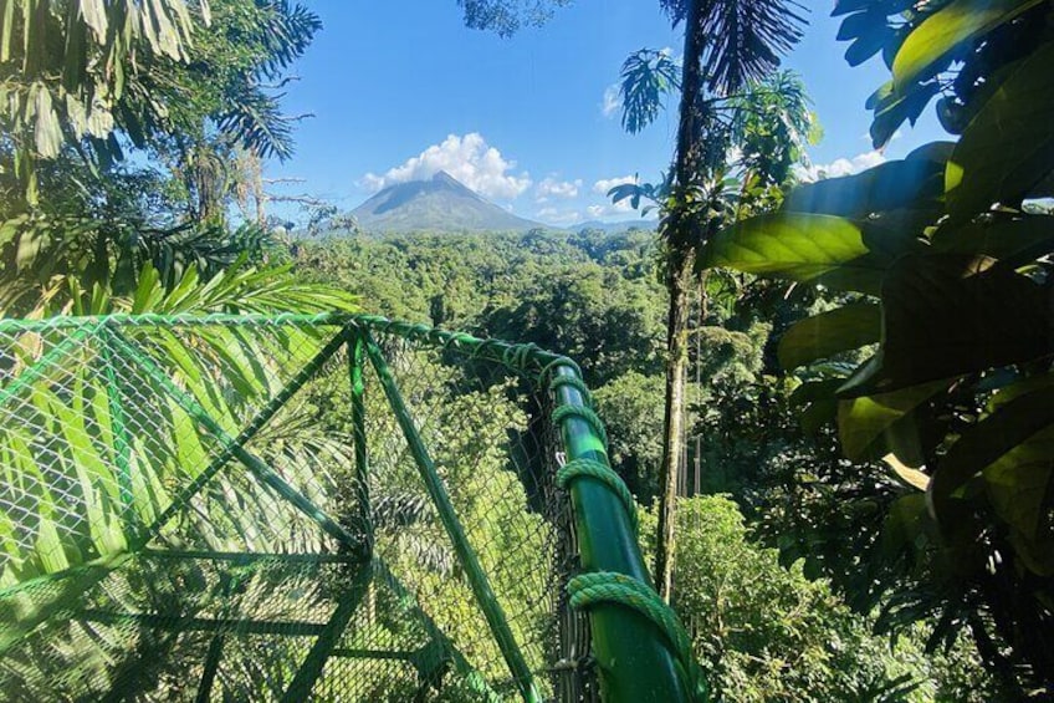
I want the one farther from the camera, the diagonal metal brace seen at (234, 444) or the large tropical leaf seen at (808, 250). diagonal metal brace
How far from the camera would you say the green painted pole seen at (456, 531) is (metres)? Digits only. 1.64
